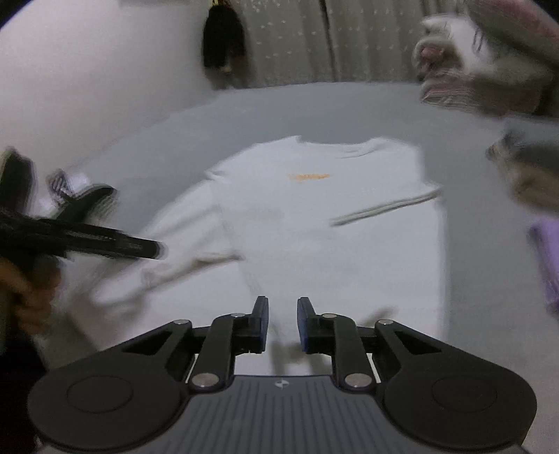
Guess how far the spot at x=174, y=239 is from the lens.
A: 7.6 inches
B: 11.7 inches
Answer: B
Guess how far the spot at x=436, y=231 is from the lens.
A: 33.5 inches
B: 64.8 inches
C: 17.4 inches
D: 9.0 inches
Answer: D
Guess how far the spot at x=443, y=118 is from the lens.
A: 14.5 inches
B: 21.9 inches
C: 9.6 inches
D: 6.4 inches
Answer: B
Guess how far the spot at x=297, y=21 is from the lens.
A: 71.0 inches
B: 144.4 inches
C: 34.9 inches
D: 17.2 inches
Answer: A
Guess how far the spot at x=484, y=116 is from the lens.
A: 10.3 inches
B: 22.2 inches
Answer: B
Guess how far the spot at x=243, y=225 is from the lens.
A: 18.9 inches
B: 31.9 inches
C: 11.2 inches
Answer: C
